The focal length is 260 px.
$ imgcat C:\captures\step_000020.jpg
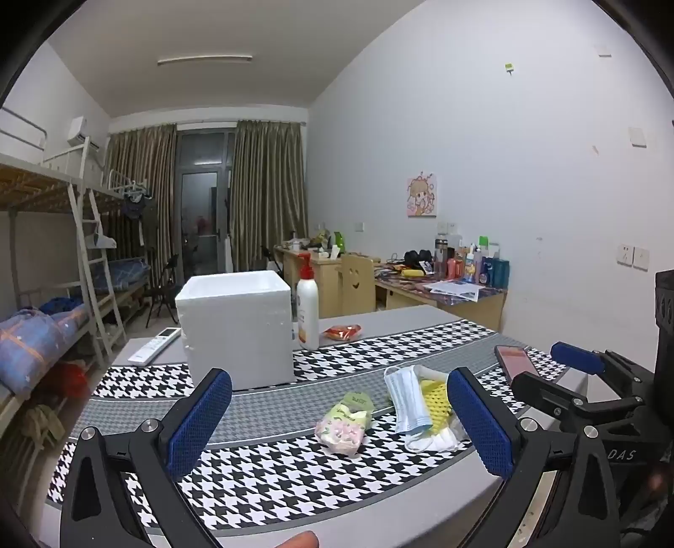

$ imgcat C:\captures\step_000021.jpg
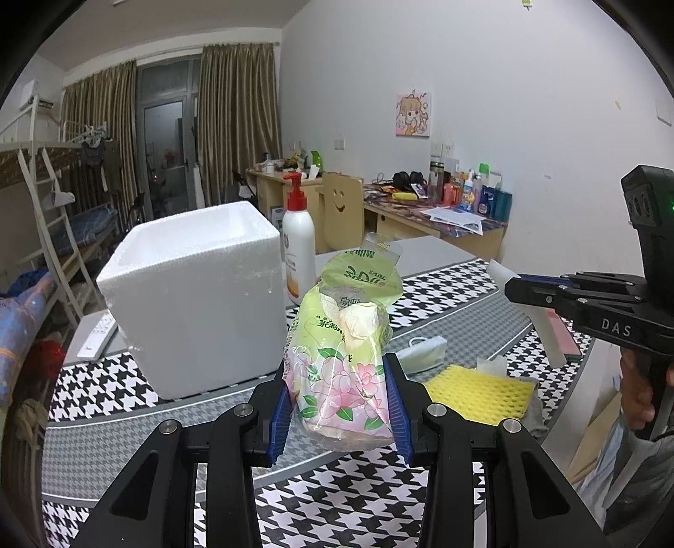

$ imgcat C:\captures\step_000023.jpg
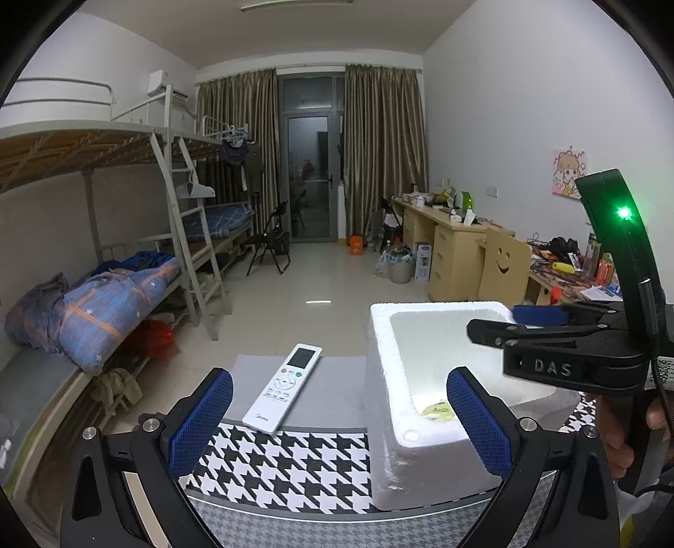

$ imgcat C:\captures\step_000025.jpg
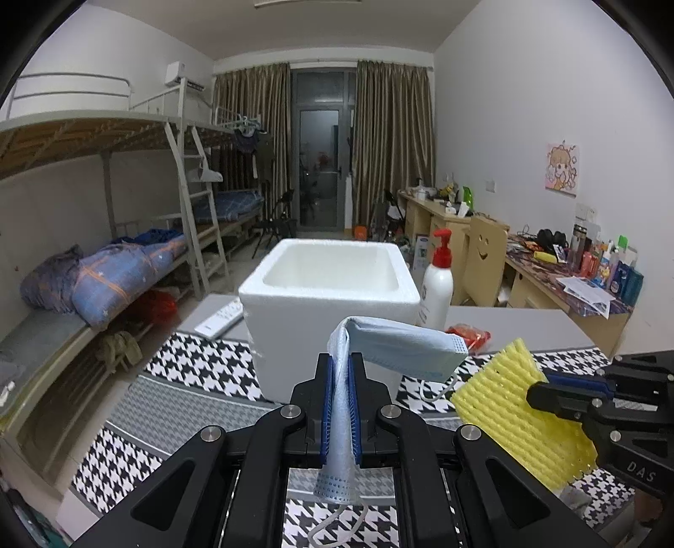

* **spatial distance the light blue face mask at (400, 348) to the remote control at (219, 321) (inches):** 15
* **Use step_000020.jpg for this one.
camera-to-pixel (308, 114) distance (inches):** 139
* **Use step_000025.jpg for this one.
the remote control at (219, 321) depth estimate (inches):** 17
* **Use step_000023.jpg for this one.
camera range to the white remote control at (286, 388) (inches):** 14
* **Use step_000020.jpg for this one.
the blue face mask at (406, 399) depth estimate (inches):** 12
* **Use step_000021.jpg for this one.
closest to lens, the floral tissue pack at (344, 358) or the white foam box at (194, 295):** floral tissue pack
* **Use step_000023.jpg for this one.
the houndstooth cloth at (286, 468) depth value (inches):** 10
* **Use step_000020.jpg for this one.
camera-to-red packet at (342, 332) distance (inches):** 23
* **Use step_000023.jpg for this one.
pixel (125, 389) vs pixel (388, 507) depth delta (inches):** 32
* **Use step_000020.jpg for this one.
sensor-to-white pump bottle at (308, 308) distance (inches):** 20
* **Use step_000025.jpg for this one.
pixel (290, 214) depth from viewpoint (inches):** 152
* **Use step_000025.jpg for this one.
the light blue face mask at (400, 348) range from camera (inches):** 6
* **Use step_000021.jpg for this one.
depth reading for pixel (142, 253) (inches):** 10
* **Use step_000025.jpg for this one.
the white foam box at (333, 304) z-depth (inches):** 9
